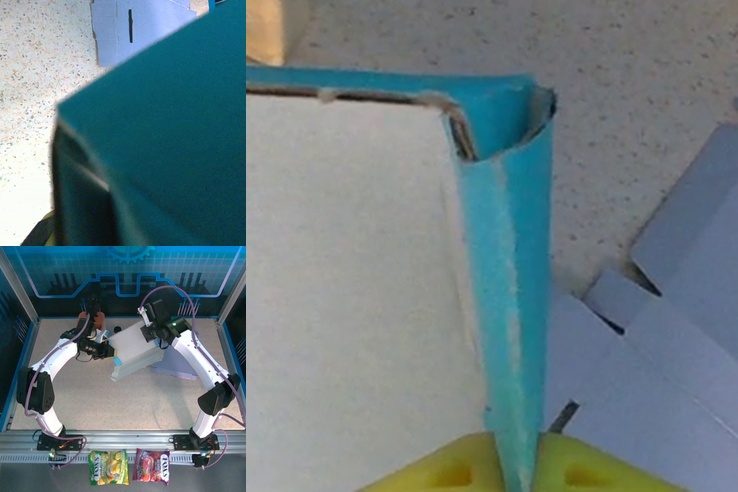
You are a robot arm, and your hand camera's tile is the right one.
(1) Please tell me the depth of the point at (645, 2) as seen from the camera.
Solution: Approx. 45.1 cm
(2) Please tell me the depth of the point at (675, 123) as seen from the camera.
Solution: Approx. 43.7 cm
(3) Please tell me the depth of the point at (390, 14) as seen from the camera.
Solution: Approx. 41.4 cm
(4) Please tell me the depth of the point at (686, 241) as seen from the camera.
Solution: Approx. 41.5 cm
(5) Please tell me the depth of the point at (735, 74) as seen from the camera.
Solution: Approx. 45.3 cm
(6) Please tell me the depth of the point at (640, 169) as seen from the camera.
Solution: Approx. 42.6 cm
